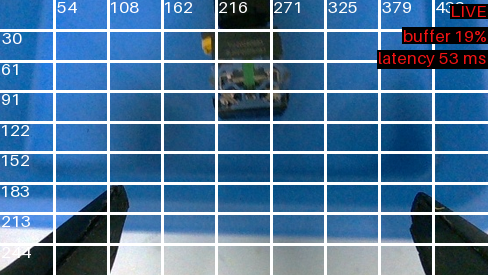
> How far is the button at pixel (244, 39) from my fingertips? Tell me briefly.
0.093 m, roughly.
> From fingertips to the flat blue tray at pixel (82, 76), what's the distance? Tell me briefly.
Around 0.149 m to the flat blue tray at pixel (82, 76).
